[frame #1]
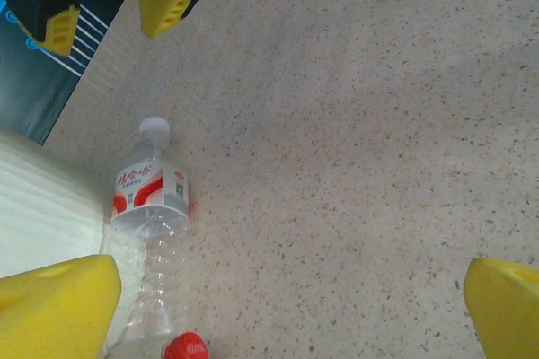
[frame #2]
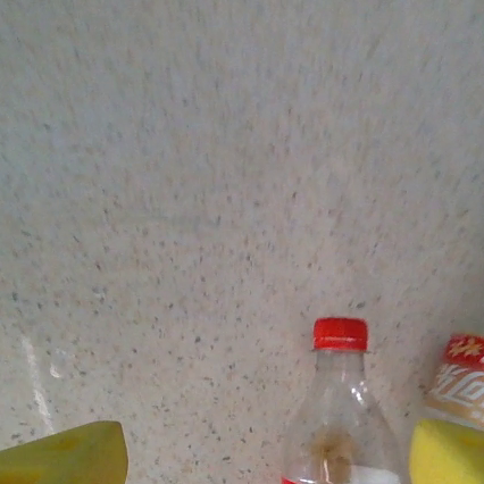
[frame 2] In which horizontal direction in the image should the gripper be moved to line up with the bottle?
right
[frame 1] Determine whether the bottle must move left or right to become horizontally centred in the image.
right
